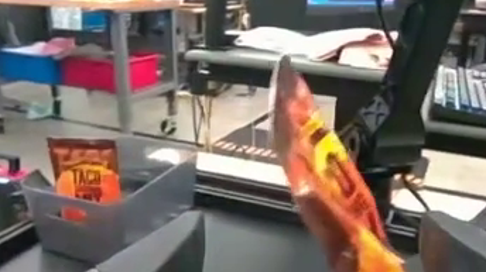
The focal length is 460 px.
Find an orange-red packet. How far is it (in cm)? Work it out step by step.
Pixel: (85, 158)
Edges: (54, 170), (117, 170)
Size in pixels = 117 - 54 = 63 px
Real size ≈ 7.4 cm
Depth = focal length · real size / size in pixels = 460 · 7.4 / 63 = 54.0 cm
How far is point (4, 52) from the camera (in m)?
3.443
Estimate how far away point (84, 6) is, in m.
2.795
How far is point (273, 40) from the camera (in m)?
1.095
